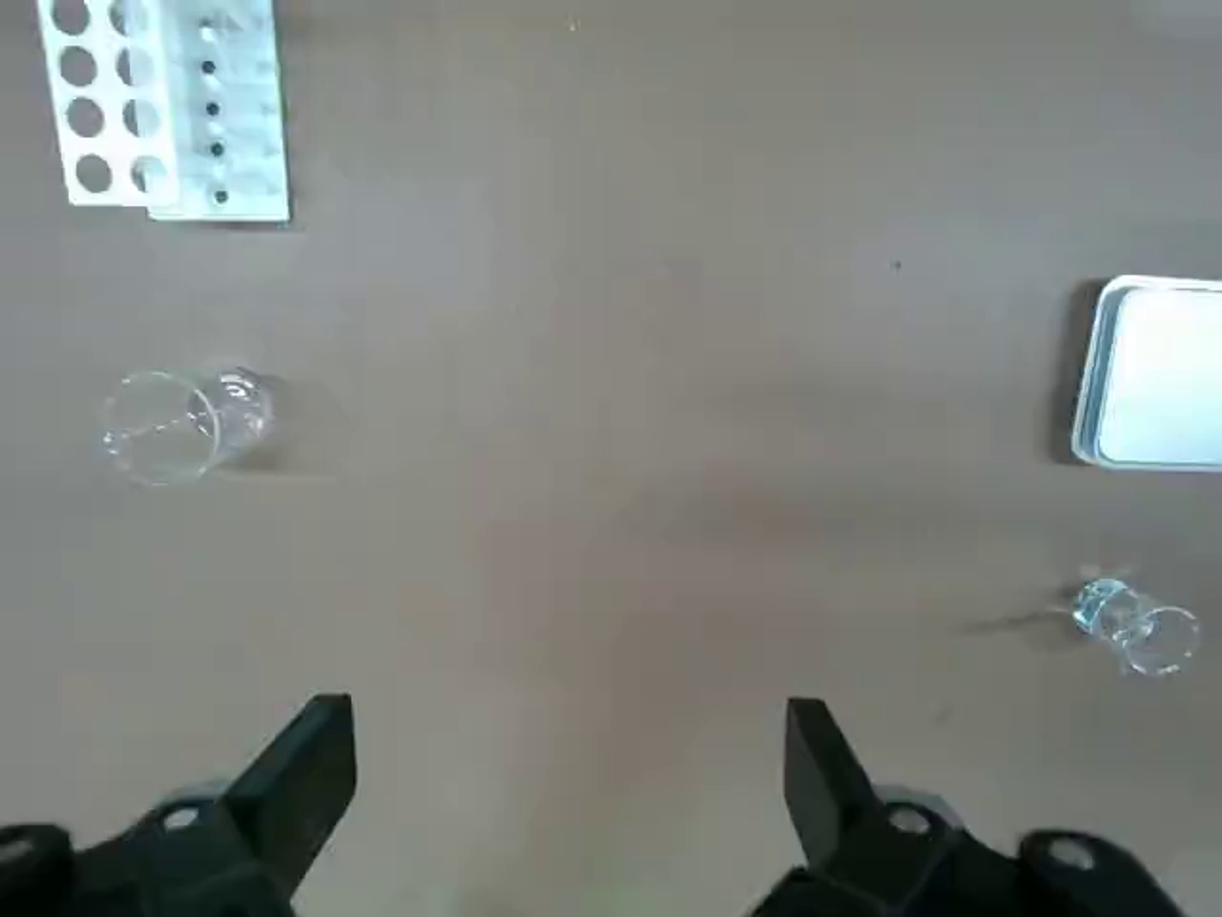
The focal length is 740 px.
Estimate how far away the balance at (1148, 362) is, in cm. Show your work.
Actual size ≈ 14.9 cm
Edge pixels: (1146, 468), (1151, 277)
Size in the image = √((1151 − 1146)² + (468 − 277)²) = 191 px
Depth = focal length × actual size ÷ size in the image = 740 × 14.9 ÷ 191 = 57.7 cm
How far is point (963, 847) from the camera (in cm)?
9.6
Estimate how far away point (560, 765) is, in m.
0.663
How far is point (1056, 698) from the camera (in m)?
0.665
